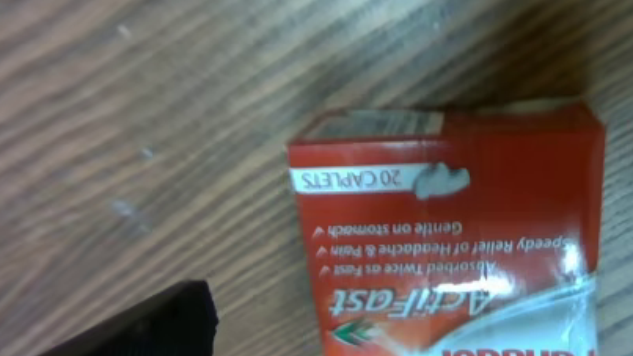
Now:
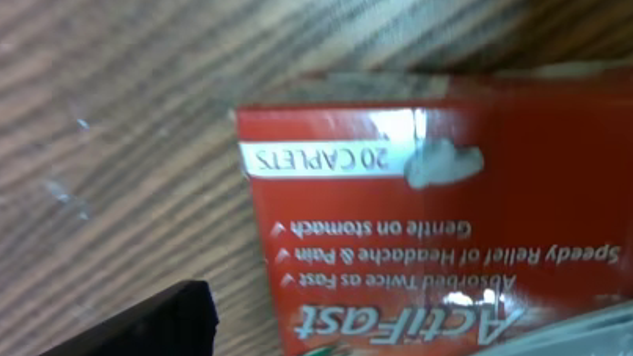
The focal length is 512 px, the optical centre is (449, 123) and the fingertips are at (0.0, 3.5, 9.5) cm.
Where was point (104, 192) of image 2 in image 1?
[162, 208]
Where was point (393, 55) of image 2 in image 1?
[398, 95]
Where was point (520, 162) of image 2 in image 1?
[496, 178]
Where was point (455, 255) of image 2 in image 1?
[450, 248]
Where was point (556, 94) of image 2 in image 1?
[522, 129]
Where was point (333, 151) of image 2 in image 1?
[360, 173]
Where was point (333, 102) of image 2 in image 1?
[360, 137]
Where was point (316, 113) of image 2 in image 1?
[347, 146]
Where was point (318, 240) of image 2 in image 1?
[348, 239]
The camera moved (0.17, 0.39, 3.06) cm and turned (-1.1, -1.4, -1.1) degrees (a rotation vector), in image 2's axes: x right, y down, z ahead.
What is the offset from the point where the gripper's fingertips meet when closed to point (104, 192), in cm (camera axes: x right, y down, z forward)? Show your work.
Match in image 1: (162, 208)
Lens distortion: small
With the camera's turn undone = (162, 208) rotated by (1.1, 1.4, 1.1) degrees = (178, 192)
Disparity in x = 178 − 104 = 74 px
Pixels from centre = 178 − 449 = -271 px
Depth = (focal length × move right − pixels from centre × move ahead) ÷ disparity = (512 × 0.17 − (-271) × 3.06) ÷ 74 = (87.04 − (-829.26)) ÷ 74 = 916.3 ÷ 74 = 12.4 cm
Right of the camera = (x − centre x) × depth ÷ focal length = (104 − 449) × 12.4 ÷ 512 = -8.4 cm
Down from the camera = (y − centre y) × depth ÷ focal length = (192 − 123) × 12.4 ÷ 512 = 1.7 cm
Offset = (right, down, depth) − fingertips = (-8.4, 1.7, 12.4) − (0.0, 3.5, 9.5) = (-8.4, -1.8, 2.9) cm
Is that point where the fingertips would close? no
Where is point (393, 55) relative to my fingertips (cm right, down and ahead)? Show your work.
Match in image 1: (398, 95)
Lens distortion: small
With the camera's turn undone = (398, 95) rotated by (1.1, 1.4, 1.1) degrees = (411, 84)
Disparity in y = 84 − 55 = 29 px
Pixels from centre = 84 − 123 = -39 px
Depth = (focal length × move down − pixels from centre × move ahead) ÷ disparity = (512 × 0.39 − (-39) × 3.06) ÷ 29 = (199.68 − (-119.34)) ÷ 29 = 319.02 ÷ 29 = 11.0 cm
Right of the camera = (x − centre x) × depth ÷ focal length = (393 − 449) × 11.0 ÷ 512 = -1.2 cm
Down from the camera = (y − centre y) × depth ÷ focal length = (55 − 123) × 11.0 ÷ 512 = -1.5 cm
Offset = (right, down, depth) − fingertips = (-1.2, -1.5, 11.0) − (0.0, 3.5, 9.5) = (-1.2, -5.0, 1.5) cm
Is that point where the fingertips would close? no
